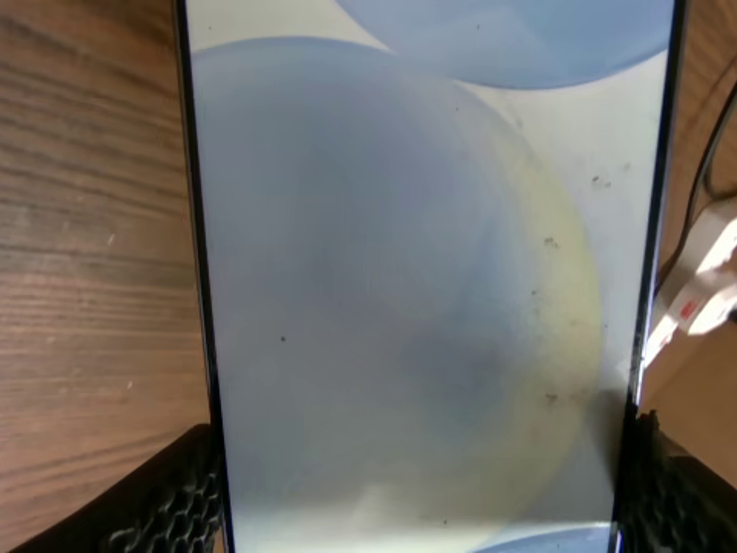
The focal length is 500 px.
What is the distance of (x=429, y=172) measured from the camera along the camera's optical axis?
0.253 ft

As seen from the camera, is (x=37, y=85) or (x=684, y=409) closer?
(x=37, y=85)

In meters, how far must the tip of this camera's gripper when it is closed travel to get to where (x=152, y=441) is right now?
0.176

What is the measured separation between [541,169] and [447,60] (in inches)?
0.85

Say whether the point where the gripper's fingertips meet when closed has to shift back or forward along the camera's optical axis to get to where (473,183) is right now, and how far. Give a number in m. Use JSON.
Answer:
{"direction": "back", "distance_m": 0.018}

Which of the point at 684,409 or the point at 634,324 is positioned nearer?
the point at 634,324

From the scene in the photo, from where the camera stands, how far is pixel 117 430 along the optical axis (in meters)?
0.215

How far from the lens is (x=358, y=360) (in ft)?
0.285

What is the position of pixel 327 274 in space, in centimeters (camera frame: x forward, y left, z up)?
(8.3, 0.7, 0.0)

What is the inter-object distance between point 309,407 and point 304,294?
21 mm

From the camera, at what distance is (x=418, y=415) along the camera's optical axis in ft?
0.293

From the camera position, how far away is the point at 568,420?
0.287 ft

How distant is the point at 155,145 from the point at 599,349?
0.133 metres

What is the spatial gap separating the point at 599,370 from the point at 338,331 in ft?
0.151

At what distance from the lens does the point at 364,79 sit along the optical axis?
0.074 metres

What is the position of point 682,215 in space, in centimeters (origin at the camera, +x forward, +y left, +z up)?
(38.0, -25.1, 4.9)

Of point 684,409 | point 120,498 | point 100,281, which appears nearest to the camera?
point 120,498

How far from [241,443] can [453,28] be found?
77 mm

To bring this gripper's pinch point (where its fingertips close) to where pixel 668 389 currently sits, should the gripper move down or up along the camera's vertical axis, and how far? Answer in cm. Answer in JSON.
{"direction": "down", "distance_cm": 14.7}

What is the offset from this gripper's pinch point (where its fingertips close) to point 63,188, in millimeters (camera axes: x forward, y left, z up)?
(51, 91, 59)

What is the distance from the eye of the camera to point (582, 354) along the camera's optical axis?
0.084m

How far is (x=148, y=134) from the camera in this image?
14.8 cm

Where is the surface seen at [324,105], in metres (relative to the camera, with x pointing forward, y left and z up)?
(0.075, 0.006, 0.026)

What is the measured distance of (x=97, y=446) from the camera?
0.707ft

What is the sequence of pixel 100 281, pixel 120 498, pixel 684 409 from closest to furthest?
pixel 120 498 → pixel 100 281 → pixel 684 409

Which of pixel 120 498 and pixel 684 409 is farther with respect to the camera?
pixel 684 409
